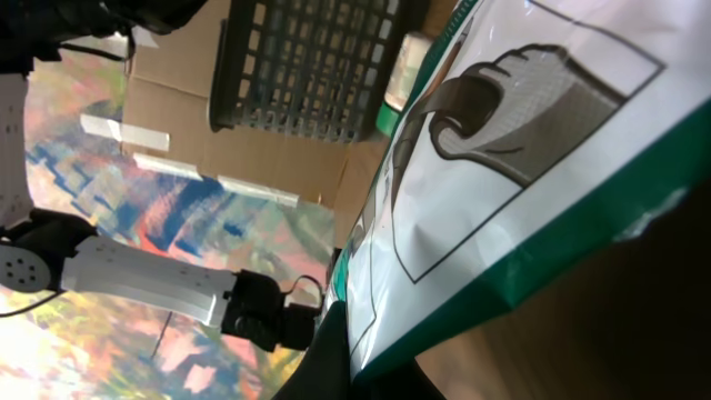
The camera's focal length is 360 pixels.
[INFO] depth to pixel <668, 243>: 11.8 centimeters
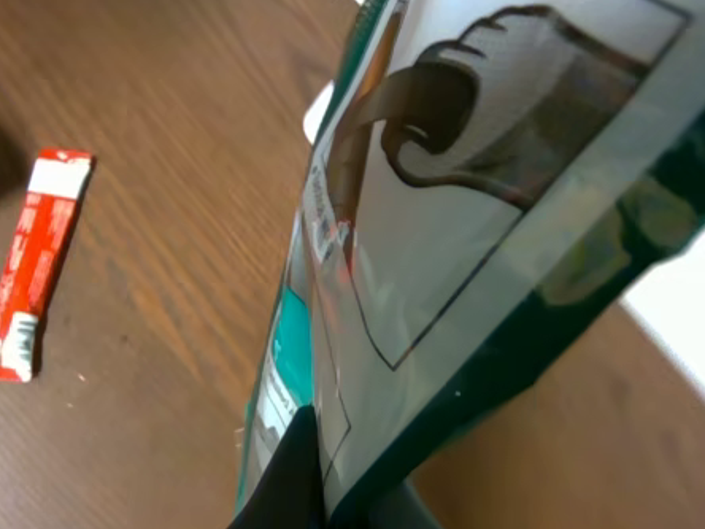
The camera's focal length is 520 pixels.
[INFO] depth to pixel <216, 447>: 34.3 centimeters
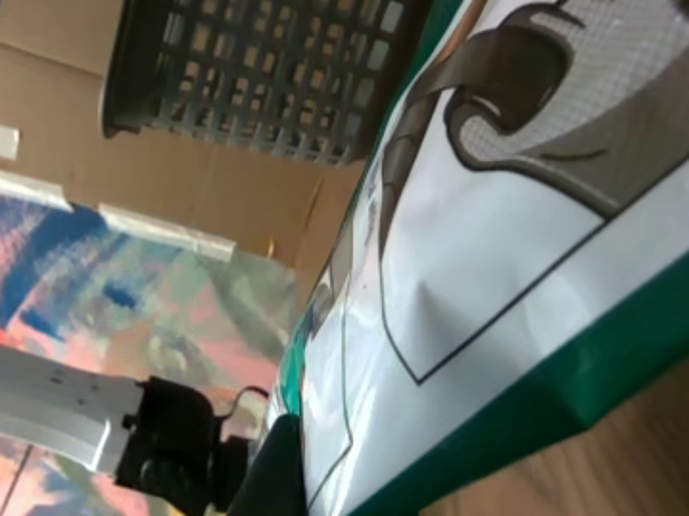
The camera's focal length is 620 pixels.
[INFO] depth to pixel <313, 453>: 7.7 centimeters
